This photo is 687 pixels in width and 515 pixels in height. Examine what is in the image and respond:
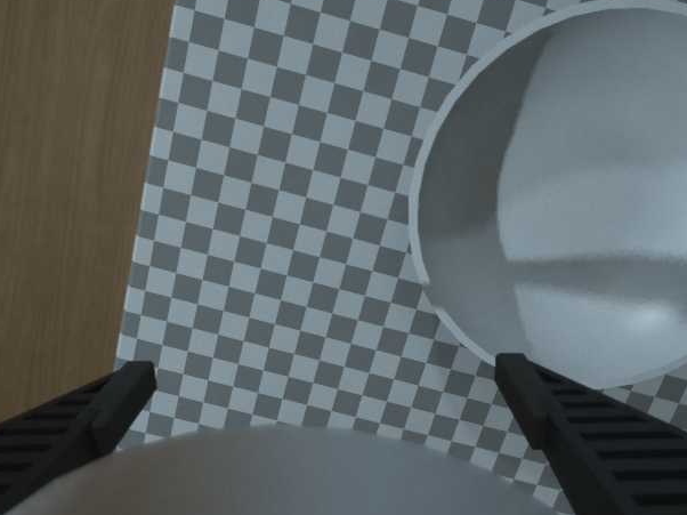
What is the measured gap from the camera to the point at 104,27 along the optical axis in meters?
0.995

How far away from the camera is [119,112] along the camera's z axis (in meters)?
1.034

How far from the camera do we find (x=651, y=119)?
6.95 inches

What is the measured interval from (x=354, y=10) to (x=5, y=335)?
1.280m

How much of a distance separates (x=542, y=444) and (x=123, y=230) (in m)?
1.127

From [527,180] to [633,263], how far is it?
0.052 m

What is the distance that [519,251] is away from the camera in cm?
19.2

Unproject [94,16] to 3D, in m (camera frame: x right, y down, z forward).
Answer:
(-0.481, -0.465, 0.990)

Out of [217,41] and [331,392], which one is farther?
[331,392]

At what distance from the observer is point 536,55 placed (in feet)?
0.529

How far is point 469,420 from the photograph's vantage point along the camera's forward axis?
0.705 feet

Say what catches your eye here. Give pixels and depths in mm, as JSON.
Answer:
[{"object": "bowl", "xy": [578, 193], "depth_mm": 186}]

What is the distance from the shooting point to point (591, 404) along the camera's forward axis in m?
0.094

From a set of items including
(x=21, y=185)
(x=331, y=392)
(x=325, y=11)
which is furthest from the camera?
(x=21, y=185)

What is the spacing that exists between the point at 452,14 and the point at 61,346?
4.058 feet

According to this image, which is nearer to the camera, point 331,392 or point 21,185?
point 331,392

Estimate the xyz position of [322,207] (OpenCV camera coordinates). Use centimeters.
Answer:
(-0.8, -1.9, 19.4)

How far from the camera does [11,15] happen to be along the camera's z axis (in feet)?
3.263
